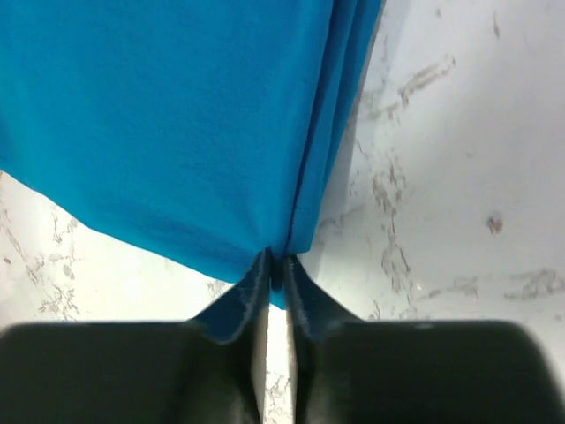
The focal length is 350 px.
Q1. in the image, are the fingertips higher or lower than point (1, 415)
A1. In the image, the fingertips appear higher than point (1, 415).

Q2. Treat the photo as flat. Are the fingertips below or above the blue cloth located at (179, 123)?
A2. The fingertips appear below the blue cloth located at (179, 123) in the photo.

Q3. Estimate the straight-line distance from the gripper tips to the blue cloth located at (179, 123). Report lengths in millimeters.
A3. I'd put it at 80 mm.

